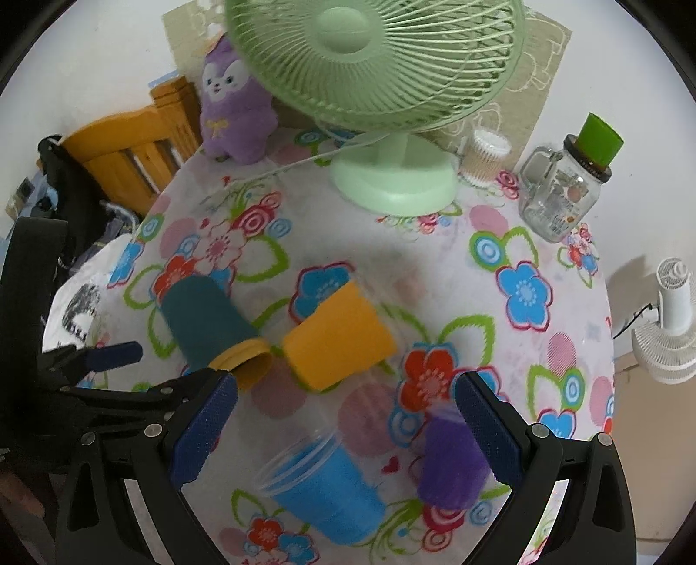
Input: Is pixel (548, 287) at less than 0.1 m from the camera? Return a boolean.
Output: False
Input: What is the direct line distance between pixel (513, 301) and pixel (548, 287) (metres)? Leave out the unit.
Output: 0.067
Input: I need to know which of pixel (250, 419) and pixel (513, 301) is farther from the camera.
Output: pixel (513, 301)
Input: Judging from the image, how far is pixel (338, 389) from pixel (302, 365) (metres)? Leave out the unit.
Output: 0.055
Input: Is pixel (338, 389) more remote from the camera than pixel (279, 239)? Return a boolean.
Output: False
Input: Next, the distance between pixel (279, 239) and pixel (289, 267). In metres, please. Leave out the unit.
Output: 0.040
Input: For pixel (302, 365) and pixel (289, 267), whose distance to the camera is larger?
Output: pixel (289, 267)
